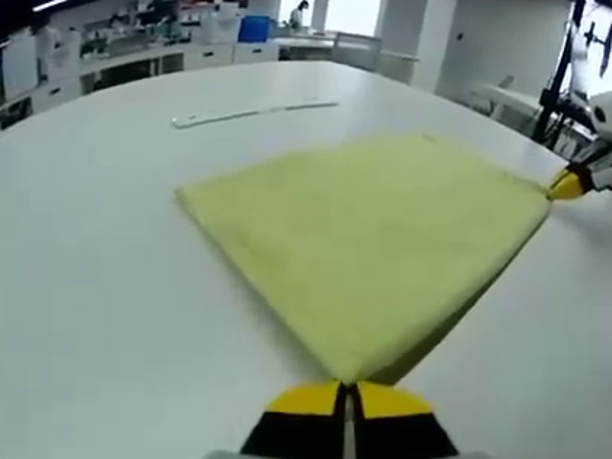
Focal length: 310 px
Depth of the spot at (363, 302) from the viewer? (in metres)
About 0.167 m.
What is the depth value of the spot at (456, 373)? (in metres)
About 0.137 m.
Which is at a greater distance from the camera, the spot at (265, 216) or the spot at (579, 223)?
The spot at (579, 223).
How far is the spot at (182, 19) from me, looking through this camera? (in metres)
About 4.267 m.
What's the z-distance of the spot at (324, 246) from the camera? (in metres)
About 0.204 m.
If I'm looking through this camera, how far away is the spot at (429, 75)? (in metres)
About 3.719 m.
